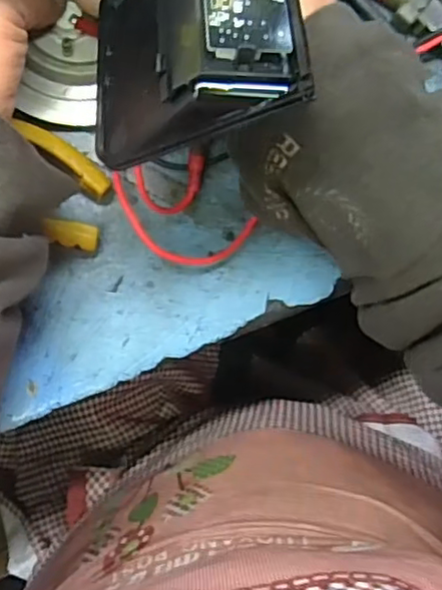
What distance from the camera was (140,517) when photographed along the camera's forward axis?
38.3 centimetres

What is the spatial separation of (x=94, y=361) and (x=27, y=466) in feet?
0.928

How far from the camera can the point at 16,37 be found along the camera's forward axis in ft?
0.806

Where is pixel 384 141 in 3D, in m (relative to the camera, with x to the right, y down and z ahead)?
(0.059, -0.057, 0.242)

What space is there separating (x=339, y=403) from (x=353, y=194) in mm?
359

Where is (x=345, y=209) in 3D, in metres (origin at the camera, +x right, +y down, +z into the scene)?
(0.048, -0.034, 0.259)

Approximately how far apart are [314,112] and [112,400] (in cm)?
36.7

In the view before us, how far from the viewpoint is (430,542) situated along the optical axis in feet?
1.189

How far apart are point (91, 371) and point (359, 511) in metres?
0.165

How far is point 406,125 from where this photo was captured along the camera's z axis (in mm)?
243

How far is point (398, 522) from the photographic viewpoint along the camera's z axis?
1.205 feet

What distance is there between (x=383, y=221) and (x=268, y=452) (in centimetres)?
20.2

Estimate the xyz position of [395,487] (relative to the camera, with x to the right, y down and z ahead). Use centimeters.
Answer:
(10.0, 11.1, 39.7)

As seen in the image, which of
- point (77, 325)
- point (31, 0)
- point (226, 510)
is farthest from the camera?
point (226, 510)

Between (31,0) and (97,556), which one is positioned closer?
(31,0)

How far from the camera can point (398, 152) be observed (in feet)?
0.796

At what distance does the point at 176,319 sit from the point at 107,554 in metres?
0.144

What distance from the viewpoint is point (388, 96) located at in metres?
0.243

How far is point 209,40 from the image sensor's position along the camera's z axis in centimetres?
19.8

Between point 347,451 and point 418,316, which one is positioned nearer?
point 418,316

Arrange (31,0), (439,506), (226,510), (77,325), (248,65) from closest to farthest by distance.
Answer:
(248,65) → (31,0) → (77,325) → (226,510) → (439,506)

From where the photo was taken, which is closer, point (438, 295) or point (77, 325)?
point (438, 295)

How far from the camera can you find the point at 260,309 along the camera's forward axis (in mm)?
330
